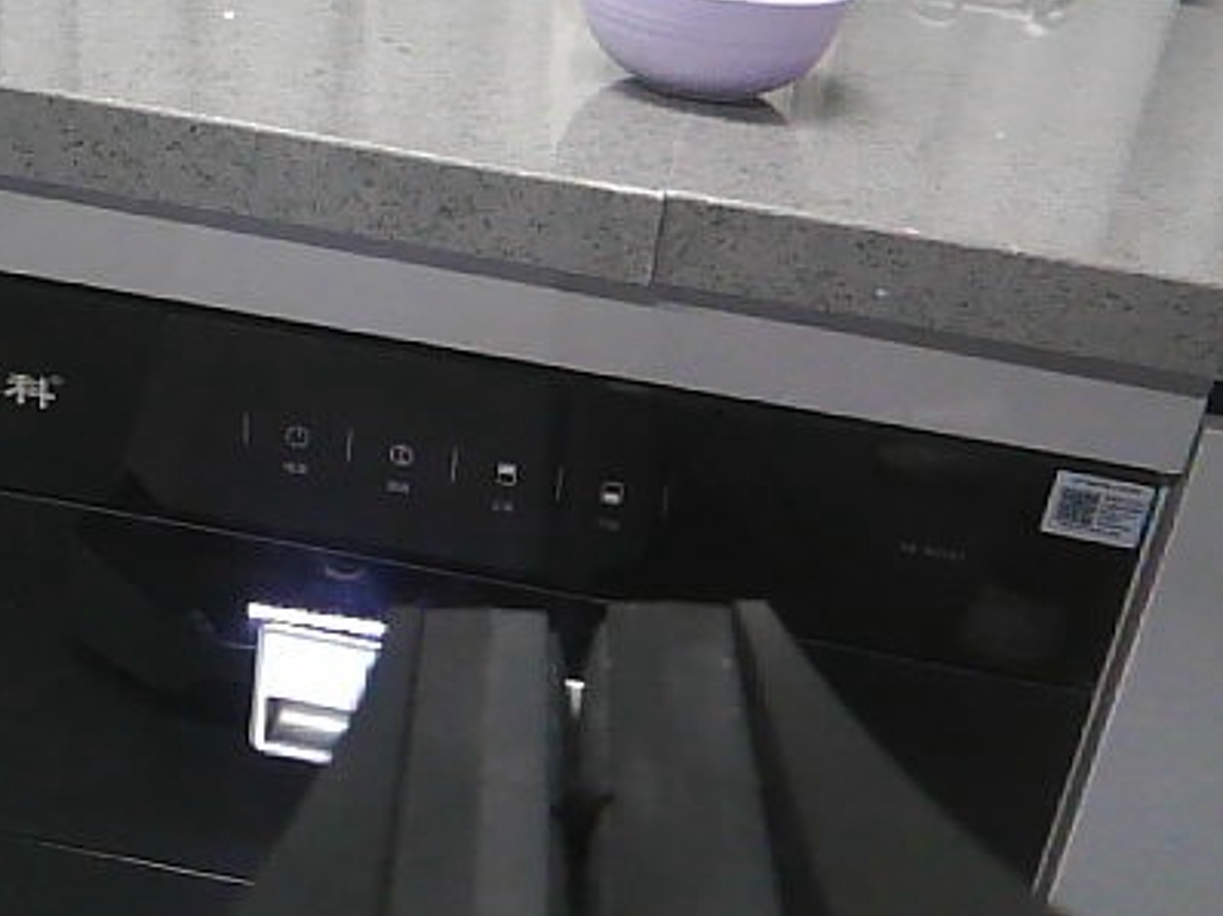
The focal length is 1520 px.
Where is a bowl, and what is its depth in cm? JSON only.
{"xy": [714, 23], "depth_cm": 67.5}
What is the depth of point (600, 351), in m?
0.638
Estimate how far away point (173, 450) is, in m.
0.688
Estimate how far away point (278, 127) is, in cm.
60.8
